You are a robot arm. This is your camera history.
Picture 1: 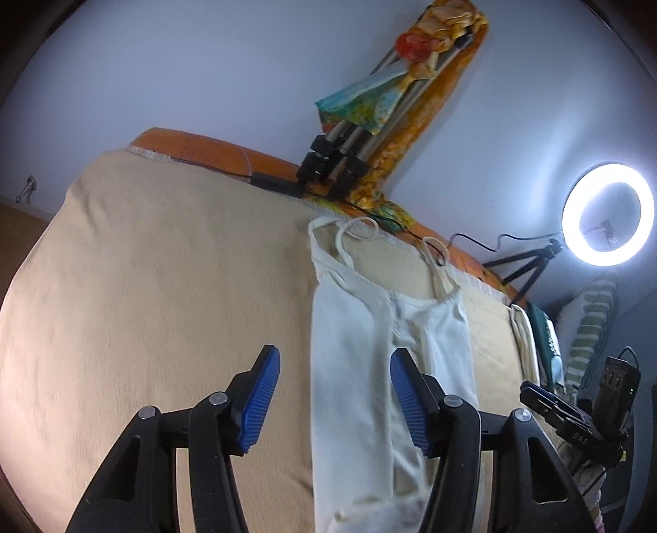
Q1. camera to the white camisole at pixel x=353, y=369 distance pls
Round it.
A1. Approx. 20 cm

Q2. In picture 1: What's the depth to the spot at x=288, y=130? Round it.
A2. Approx. 30 cm

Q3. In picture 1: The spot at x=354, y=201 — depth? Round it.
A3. Approx. 35 cm

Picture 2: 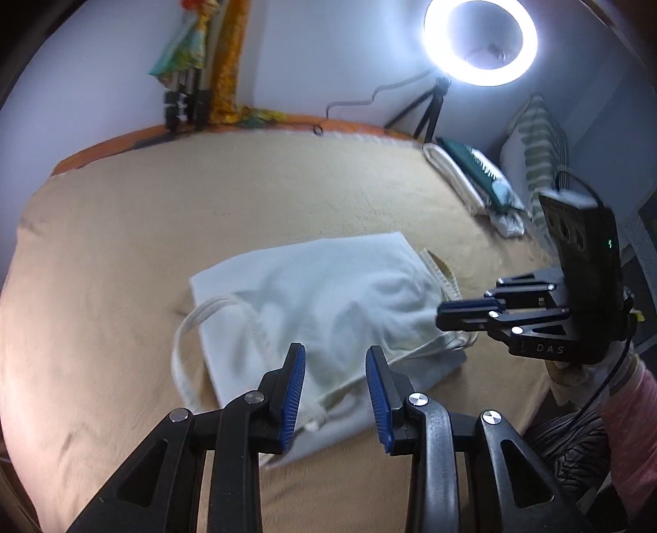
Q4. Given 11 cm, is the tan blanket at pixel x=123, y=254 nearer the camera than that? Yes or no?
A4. No

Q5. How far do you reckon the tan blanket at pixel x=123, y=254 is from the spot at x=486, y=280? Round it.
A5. Approx. 45 cm

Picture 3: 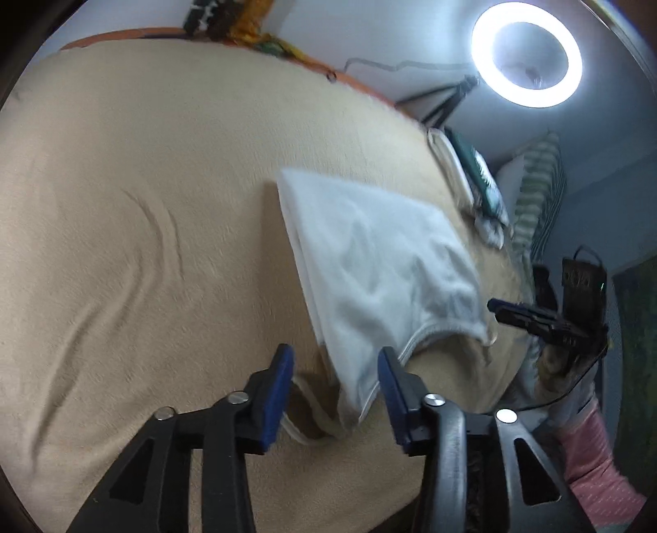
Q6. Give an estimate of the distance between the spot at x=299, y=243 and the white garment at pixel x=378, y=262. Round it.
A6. Approx. 6 cm

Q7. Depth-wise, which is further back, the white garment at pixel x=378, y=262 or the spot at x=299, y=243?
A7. The white garment at pixel x=378, y=262

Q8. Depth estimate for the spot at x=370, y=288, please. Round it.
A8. Approx. 17 cm

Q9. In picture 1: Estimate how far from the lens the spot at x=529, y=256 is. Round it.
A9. Approx. 45 cm

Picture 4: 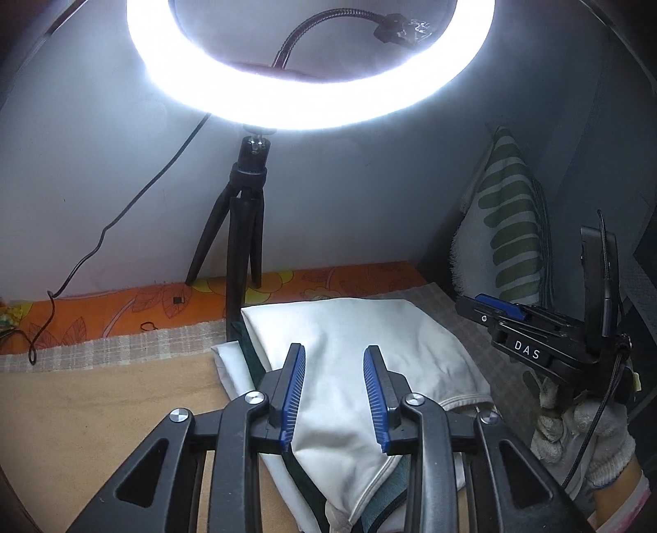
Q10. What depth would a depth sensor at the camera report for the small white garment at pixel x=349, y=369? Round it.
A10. Approx. 19 cm

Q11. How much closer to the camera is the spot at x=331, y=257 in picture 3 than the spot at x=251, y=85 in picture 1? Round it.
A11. 8 cm

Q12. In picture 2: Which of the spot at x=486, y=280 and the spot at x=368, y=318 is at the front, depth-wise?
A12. The spot at x=368, y=318

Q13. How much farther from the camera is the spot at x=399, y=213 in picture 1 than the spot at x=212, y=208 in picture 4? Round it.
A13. 16 cm

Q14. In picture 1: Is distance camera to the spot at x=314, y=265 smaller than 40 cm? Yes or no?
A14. Yes

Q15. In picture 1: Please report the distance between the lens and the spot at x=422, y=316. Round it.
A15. Approx. 29 cm

